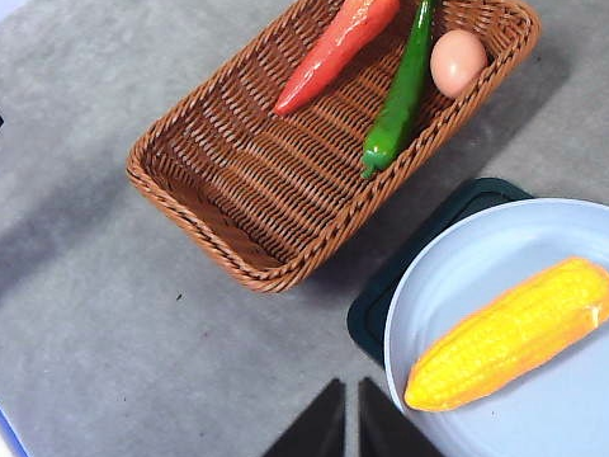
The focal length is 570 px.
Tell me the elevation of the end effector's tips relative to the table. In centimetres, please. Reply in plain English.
To bring its tips level with the table, the hand must descend 24.6 centimetres.
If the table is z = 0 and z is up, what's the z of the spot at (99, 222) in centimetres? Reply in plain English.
The spot at (99, 222) is 0.0 centimetres above the table.
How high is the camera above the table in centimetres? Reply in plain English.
The camera is 36.6 centimetres above the table.
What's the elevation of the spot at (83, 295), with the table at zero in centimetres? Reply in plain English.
Relative to the table, the height of the spot at (83, 295) is 0.0 centimetres.
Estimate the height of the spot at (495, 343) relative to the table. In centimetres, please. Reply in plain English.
The spot at (495, 343) is 5.1 centimetres above the table.
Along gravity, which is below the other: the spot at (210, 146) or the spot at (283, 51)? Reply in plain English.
Of the spot at (210, 146) and the spot at (283, 51), the spot at (210, 146) is lower.
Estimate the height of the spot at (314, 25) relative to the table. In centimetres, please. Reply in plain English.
Relative to the table, the height of the spot at (314, 25) is 4.8 centimetres.
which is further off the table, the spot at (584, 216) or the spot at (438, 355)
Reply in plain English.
Of the spot at (584, 216) and the spot at (438, 355), the spot at (438, 355) is higher.
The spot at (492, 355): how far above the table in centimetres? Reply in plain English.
The spot at (492, 355) is 4.8 centimetres above the table.
